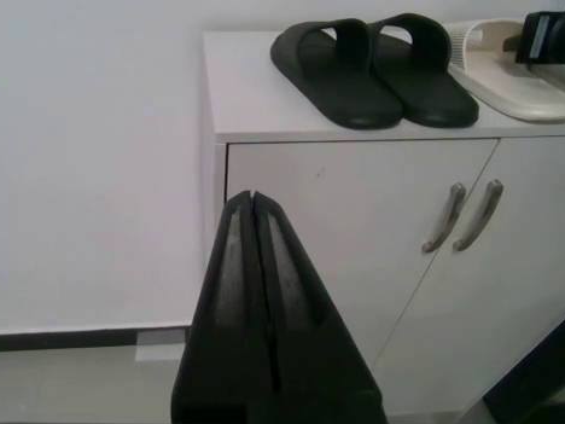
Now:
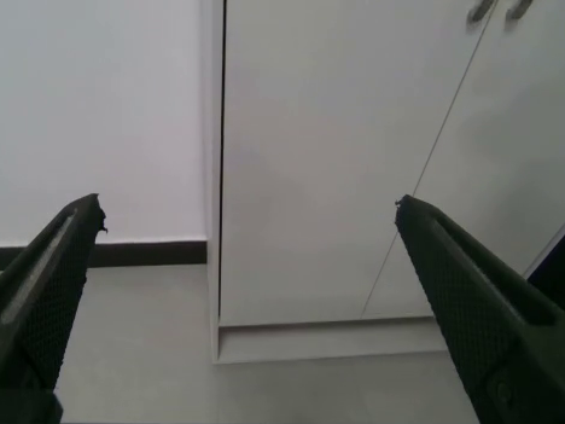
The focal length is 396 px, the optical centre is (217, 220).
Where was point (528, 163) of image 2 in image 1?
[475, 323]
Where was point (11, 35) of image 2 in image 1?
[31, 182]
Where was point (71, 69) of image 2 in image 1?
[85, 204]
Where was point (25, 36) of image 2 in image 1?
[44, 182]
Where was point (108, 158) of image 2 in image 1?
[115, 267]
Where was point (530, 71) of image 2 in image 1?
[473, 275]
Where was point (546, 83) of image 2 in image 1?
[487, 280]
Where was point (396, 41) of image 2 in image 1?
[364, 266]
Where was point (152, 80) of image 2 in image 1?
[157, 211]
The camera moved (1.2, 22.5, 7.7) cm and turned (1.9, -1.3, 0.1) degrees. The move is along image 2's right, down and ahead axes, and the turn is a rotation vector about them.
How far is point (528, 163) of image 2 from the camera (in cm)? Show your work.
Match in image 1: (475, 323)
Lens distortion: too large to triangulate
Estimated depth ≈ 44.8 cm
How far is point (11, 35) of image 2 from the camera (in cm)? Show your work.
Match in image 1: (31, 182)
Lens distortion: small
Without the rotation = (31, 182) rotated by (-1.9, 1.3, -0.1) degrees = (42, 196)
Parallax in y = 196 - 35 = 161 px
Pixels from centre = 196 - 220 = -24 px
Depth = (focal length · move down - pixels from centre · move ahead) / parallax = (396 · 22.5 - (-24) · 7.7) / 161 = (8910 - (-184.8)) / 161 = 9094.8 / 161 = 56.5 cm
